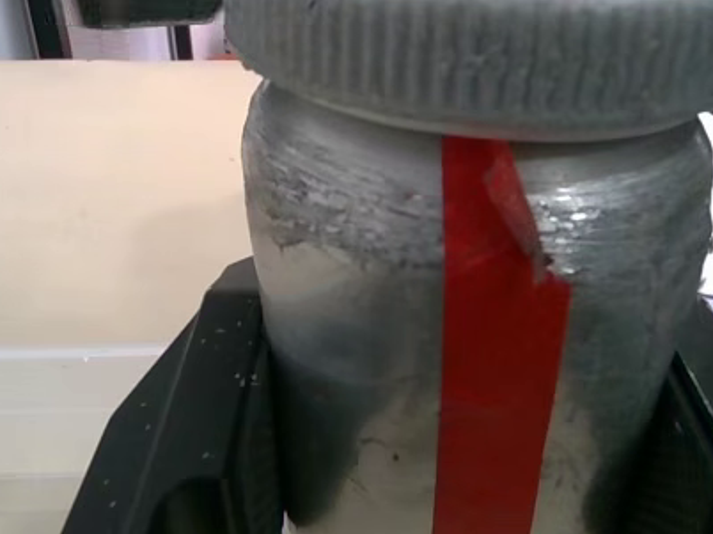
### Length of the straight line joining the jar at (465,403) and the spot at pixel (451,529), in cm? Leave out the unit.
1.6

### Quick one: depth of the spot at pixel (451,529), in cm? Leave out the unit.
6.8

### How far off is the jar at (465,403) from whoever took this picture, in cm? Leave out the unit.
6.0

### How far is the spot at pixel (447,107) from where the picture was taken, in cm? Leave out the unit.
5.1

